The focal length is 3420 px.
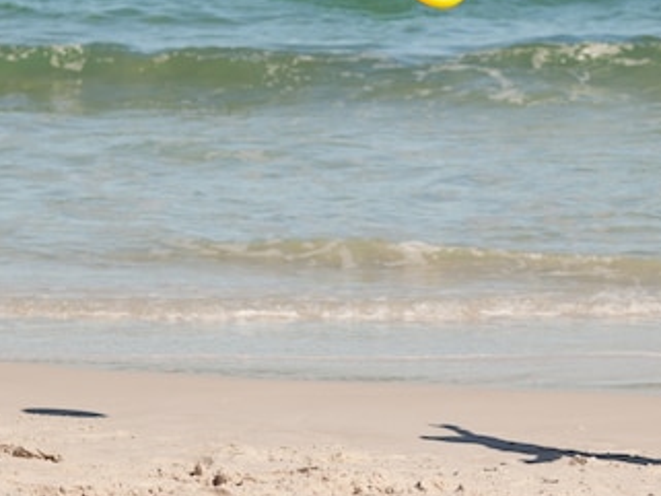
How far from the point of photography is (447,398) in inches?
445

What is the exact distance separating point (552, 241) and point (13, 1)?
1929 cm

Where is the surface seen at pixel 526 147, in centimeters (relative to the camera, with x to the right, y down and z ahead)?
(117, -60, 2048)

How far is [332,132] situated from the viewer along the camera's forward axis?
21742mm

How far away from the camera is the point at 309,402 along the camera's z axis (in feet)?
36.3

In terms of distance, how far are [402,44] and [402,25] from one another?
1.97 metres

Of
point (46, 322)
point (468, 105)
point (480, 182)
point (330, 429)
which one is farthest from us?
point (468, 105)

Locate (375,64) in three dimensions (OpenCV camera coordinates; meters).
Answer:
(0.35, -1.43, 26.78)

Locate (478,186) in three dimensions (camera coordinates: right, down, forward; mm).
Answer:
(787, -328, 18166)

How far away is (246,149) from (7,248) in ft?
16.3

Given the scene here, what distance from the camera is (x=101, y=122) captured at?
75.0 ft

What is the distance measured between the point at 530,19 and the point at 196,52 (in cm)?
561

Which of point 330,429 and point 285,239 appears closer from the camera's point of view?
point 330,429

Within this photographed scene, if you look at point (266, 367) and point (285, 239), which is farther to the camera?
point (285, 239)

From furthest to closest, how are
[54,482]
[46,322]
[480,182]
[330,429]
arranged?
1. [480,182]
2. [46,322]
3. [330,429]
4. [54,482]

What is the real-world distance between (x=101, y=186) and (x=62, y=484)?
9.56 m

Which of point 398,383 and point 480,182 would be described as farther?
point 480,182

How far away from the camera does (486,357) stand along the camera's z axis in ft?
41.1

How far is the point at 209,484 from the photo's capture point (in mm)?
8722

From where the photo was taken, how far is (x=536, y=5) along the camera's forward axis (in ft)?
111

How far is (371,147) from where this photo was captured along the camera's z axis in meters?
20.5

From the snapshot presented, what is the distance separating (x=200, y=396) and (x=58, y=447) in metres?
1.59

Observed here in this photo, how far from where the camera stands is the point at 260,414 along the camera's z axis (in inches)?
423
